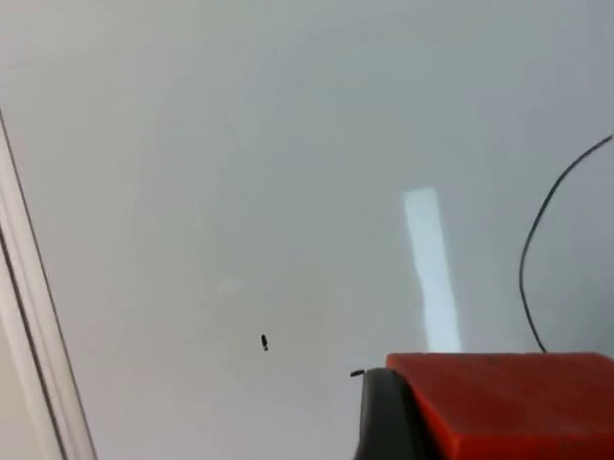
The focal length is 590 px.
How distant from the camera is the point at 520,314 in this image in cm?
24.4

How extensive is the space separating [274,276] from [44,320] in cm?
8.4

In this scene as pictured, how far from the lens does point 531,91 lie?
0.241m

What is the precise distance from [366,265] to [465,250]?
41mm

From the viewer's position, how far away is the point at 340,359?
0.233 metres

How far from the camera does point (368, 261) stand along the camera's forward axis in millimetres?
233

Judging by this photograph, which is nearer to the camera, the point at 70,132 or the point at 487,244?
the point at 70,132

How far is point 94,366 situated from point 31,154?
7.9 centimetres

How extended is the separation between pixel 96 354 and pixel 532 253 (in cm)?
17.4

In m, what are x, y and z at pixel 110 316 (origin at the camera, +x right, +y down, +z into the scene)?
(-0.072, 0.032, 0.219)

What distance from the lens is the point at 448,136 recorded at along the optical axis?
23.6cm

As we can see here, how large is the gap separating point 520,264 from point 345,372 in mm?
83

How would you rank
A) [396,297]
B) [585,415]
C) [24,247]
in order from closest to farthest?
[585,415] < [24,247] < [396,297]

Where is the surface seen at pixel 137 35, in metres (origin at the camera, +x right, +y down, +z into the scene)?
(-0.060, -0.069, 0.216)

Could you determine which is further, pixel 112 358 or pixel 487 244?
pixel 487 244

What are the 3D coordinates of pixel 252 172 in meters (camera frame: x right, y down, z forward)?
(-0.021, -0.022, 0.225)

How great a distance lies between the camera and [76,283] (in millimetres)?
217

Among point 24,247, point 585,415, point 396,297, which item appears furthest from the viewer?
point 396,297

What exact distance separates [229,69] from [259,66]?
0.011 metres

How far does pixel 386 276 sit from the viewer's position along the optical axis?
0.234 meters

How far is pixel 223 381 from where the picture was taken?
0.227 m

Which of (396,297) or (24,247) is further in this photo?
(396,297)

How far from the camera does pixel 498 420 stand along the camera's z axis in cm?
9.6
